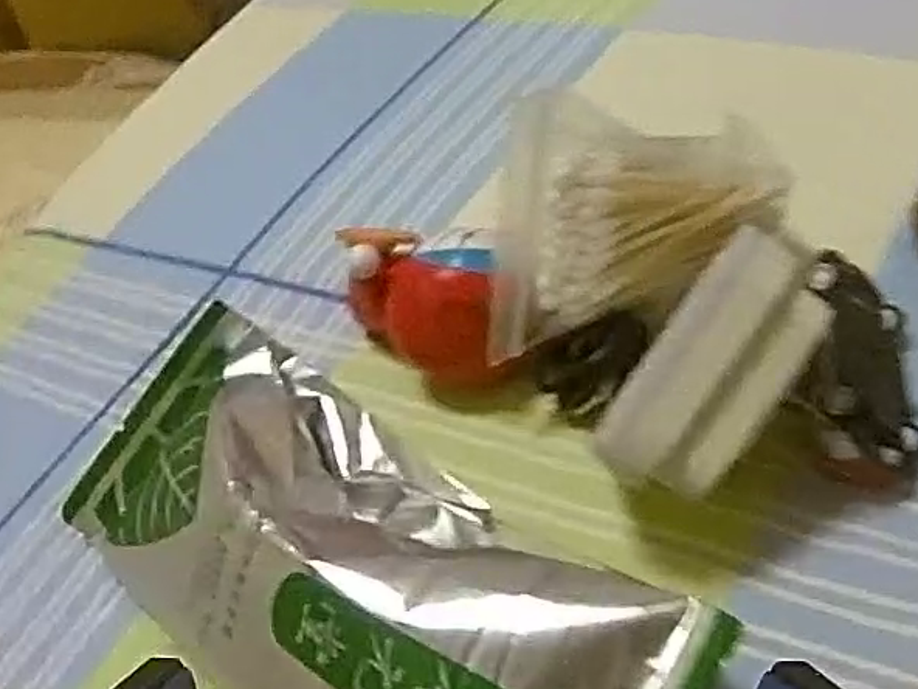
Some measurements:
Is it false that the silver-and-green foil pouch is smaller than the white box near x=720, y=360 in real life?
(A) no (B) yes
(B) yes
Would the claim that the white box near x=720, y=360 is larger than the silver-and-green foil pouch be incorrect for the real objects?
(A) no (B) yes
(B) yes
